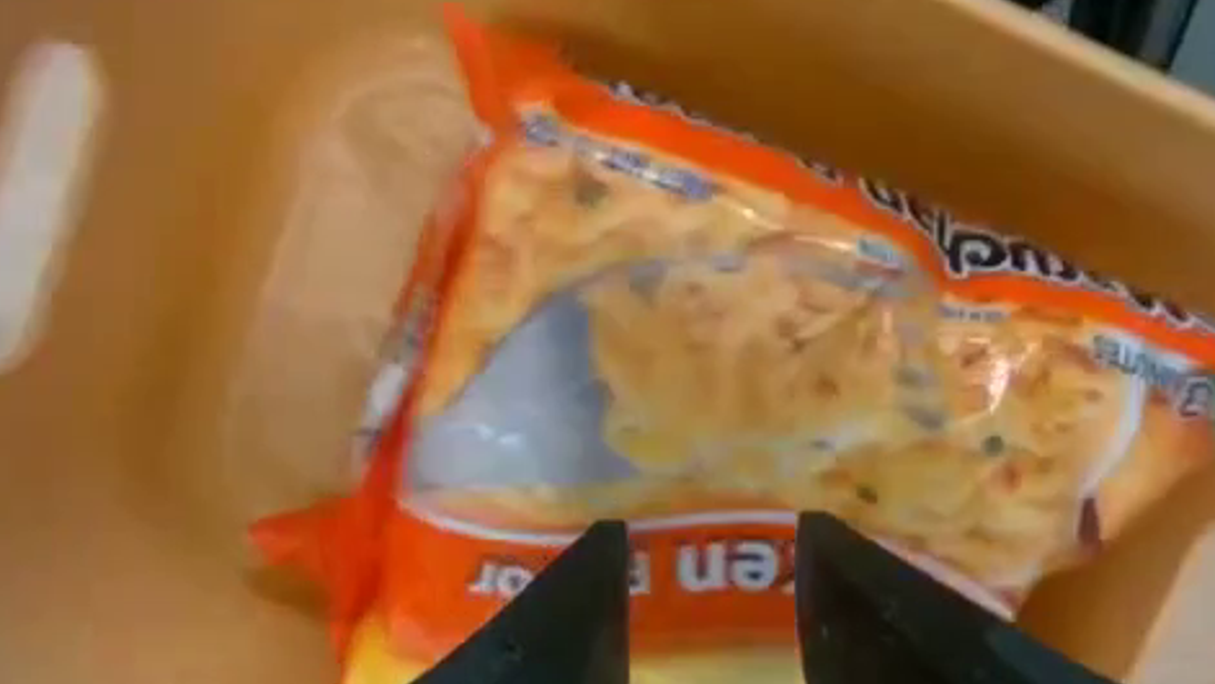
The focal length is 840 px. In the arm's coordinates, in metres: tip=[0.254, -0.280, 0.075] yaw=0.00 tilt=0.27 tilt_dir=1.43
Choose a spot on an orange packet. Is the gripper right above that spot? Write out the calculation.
Orange packet: at (837, 452)
Going straight down, the gripper lands at: (698, 541)
Error right in the image ≈ 0.021 m
Error up in the image ≈ 0.014 m
Image right, in the arm's axes = (cos(yaw), sin(yaw)) = (cos(0.00), sin(0.00)) = (1.000, 0.000)
Image up, in the arm's axes = (-sin(yaw), cos(yaw)) = (0.000, 1.000)
Move = error right · image right + error up · image up = 0.021 · (1.000, 0.000) + 0.014 · (0.000, 1.000) = (0.021, 0.014) m
Goal = tip + move = (0.254, -0.280) + (0.021, 0.014) = (0.275, -0.266) m
Length of the move = √(0.021² + 0.014²) = 0.025 m
Lined up (within 0.02 m)? 0.025 ≥ 0.02, so no
